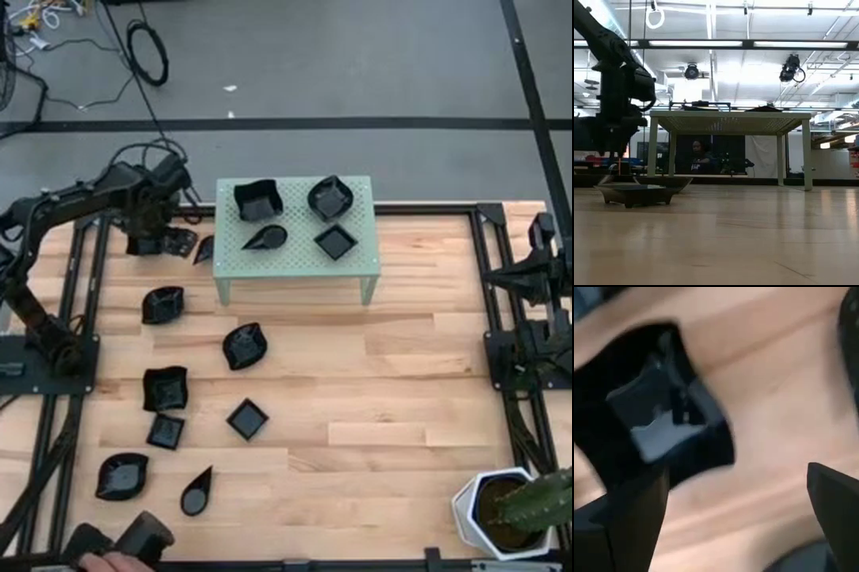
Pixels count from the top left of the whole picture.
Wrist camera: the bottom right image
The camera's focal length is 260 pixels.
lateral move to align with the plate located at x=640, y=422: 6 cm to the left
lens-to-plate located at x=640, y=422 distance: 17 cm
